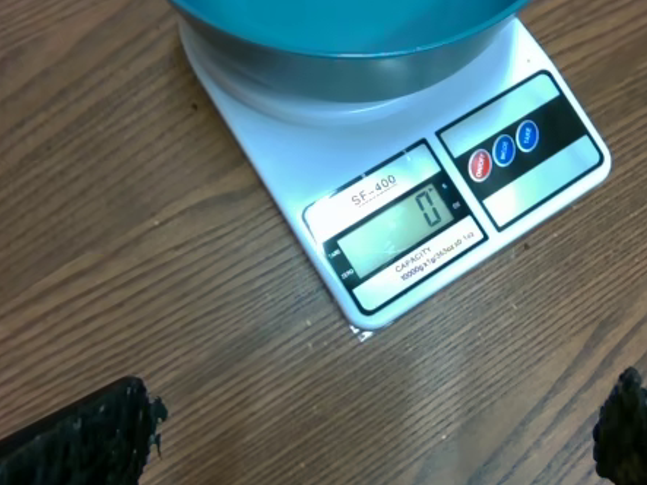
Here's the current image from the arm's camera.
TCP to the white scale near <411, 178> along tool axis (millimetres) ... 137
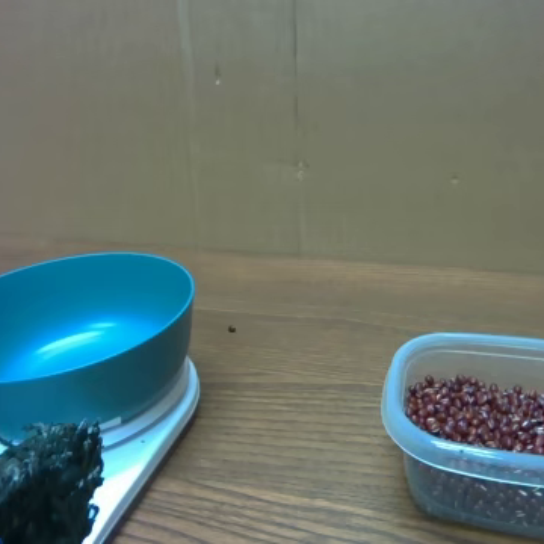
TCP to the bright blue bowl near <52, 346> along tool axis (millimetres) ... 246
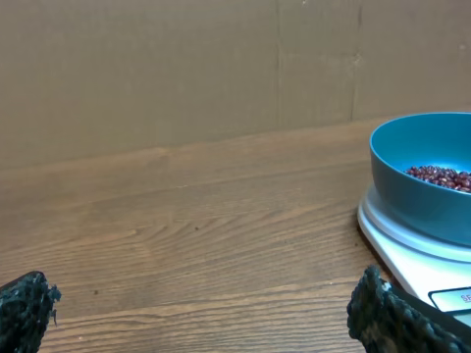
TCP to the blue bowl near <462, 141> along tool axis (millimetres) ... 255
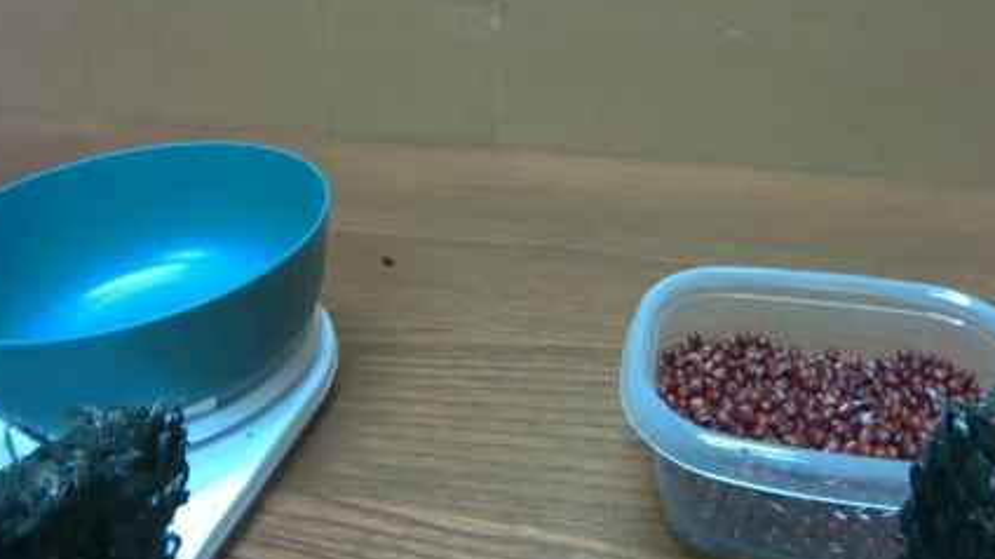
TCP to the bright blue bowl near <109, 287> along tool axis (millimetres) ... 246
